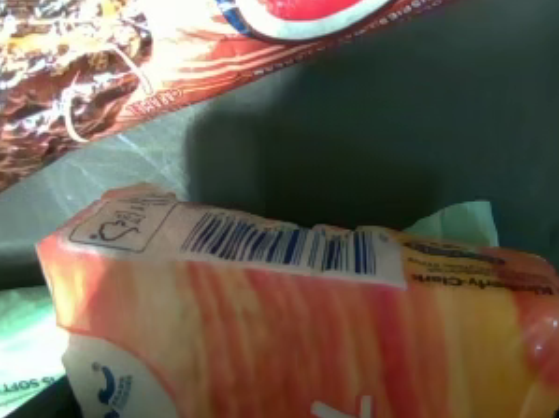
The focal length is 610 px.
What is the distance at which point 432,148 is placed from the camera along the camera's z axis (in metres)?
0.108

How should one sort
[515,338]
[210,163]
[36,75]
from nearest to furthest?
[515,338] → [36,75] → [210,163]

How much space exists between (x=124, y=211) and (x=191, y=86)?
2.3 centimetres

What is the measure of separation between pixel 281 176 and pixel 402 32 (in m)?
0.034

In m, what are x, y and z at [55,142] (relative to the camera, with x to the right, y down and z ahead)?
(-0.037, -0.011, 0.101)

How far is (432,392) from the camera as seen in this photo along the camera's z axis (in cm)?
7.1

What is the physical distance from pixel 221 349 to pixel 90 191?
0.199 ft

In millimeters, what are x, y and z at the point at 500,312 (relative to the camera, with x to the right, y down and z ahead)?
(26, 12, 70)

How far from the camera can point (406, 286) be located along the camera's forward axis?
0.071 metres

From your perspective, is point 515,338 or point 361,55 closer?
point 515,338

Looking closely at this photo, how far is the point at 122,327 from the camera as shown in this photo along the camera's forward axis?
0.074 meters

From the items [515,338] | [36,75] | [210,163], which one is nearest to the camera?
[515,338]

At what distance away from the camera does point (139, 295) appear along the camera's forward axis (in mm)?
73

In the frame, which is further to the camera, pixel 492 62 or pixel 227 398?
pixel 492 62

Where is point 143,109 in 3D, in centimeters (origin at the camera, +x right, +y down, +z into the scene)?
(-2.2, -1.6, 9.7)

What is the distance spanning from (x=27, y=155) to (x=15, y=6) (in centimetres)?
2.5

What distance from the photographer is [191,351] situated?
73 mm

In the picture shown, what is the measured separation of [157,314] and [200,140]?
48mm

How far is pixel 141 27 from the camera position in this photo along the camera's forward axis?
88 millimetres

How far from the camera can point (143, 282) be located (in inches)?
2.86

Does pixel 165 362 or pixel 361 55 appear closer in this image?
pixel 165 362

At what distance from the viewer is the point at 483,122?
10.5cm

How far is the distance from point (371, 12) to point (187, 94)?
0.031 meters
